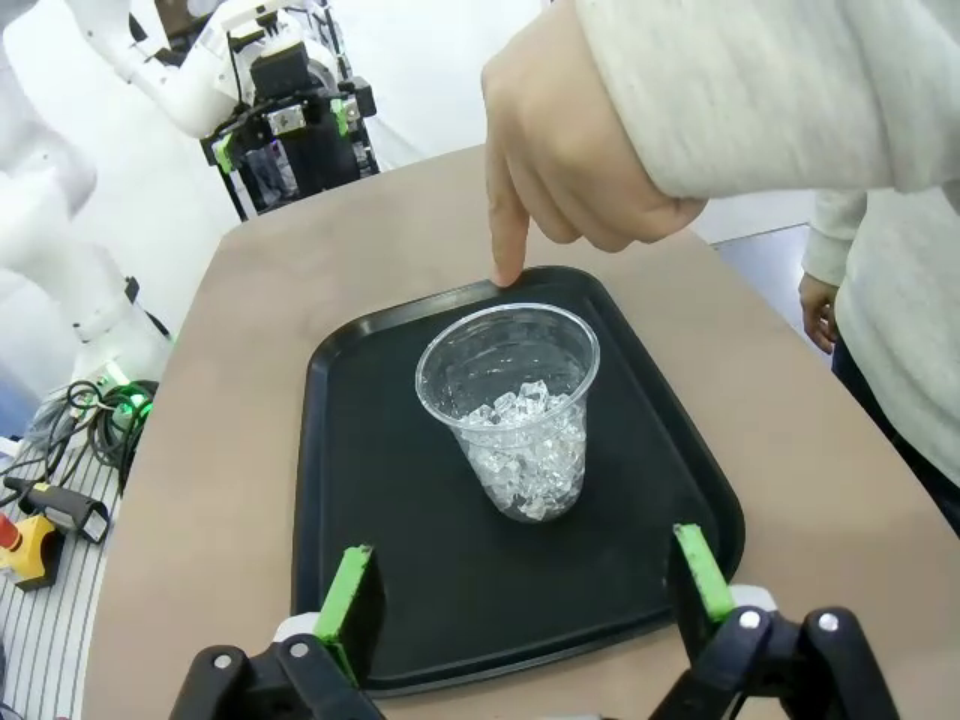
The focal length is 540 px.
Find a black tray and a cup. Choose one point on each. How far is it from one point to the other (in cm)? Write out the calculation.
Black tray: at (491, 593), depth ≈ 28.3 cm
Cup: at (504, 375), depth ≈ 30.0 cm
Gap in the image plane ≈ 12.2 cm
Depth gap = 30.0 − 28.3 = 1.7 cm
Straight-line distance = √(gap in the image plane² + depth gap²) = √(12.2² + 1.7²) = 12.3 cm
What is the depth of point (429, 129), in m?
2.203
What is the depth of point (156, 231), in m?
1.469
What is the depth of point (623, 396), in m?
0.368
